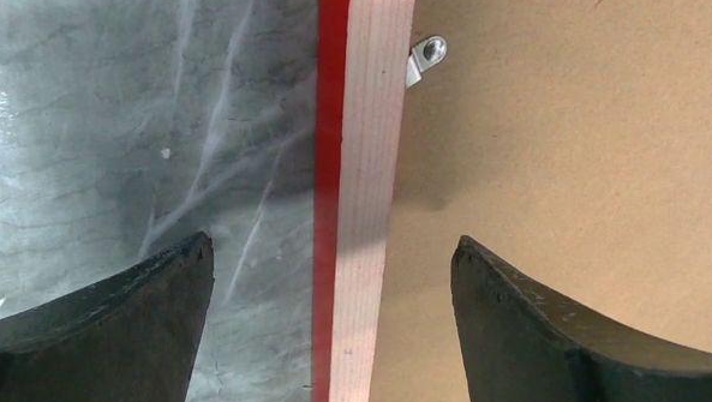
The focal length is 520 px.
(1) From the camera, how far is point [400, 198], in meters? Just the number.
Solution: 0.162
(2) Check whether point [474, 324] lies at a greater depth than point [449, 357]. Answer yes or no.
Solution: No
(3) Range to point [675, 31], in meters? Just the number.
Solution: 0.162
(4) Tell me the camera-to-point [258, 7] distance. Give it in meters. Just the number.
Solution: 0.119
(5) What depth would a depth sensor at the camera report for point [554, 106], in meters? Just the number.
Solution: 0.162
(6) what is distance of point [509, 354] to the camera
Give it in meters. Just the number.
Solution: 0.095
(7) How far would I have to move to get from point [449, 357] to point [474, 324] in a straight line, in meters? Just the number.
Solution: 0.111
